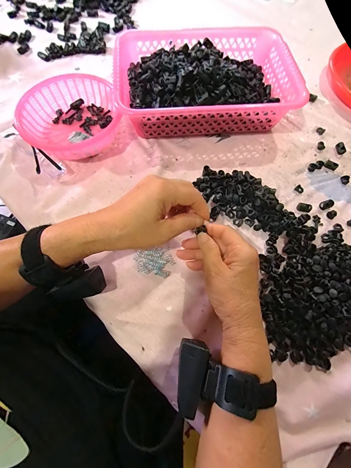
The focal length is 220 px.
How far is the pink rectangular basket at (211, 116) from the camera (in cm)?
40.8
